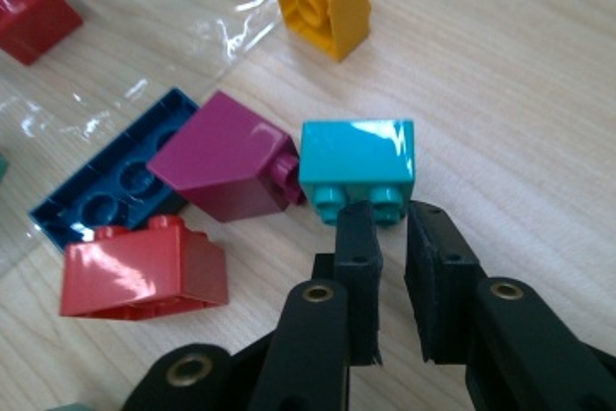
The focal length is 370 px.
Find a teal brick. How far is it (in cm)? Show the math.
Position in the image: (358, 161)
Endpoints: (300, 172), (414, 172)
Apparent size = 414 - 300 = 114 px
Real size ≈ 3.2 cm
Depth = focal length * real size / apparent size = 370 * 3.2 / 114 = 10.4 cm
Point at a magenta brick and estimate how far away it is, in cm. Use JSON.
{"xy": [225, 168], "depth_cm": 10.3}
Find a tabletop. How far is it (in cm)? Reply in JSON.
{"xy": [551, 129], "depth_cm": 13.6}
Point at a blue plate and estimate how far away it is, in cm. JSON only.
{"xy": [106, 194], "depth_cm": 12.3}
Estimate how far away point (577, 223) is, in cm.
12.4
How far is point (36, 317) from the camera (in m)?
0.12
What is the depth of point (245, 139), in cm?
10.6
